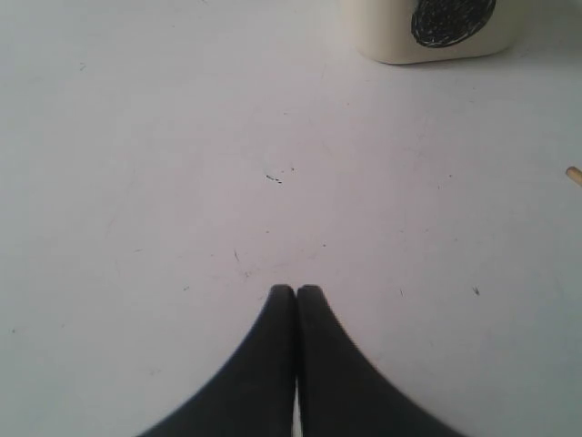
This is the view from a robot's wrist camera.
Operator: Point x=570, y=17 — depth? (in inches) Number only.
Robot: 19.6
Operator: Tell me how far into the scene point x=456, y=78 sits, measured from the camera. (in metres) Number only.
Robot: 0.434
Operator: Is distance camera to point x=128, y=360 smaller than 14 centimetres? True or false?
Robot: false
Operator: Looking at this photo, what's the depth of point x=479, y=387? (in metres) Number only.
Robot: 0.228
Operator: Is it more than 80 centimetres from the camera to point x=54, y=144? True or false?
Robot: false
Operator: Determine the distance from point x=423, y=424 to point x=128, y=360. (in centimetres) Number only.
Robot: 22.2
